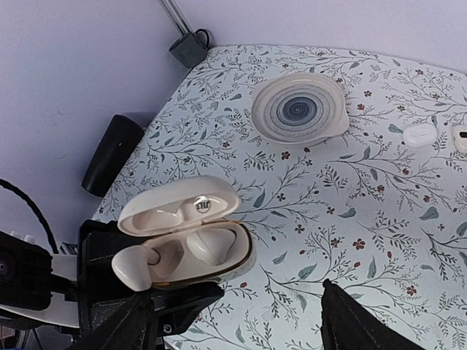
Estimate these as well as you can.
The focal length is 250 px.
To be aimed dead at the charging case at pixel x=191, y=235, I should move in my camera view up.
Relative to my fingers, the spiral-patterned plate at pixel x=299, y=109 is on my right.
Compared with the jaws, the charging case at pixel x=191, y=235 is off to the left.
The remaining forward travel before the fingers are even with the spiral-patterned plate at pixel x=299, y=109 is 40 centimetres.
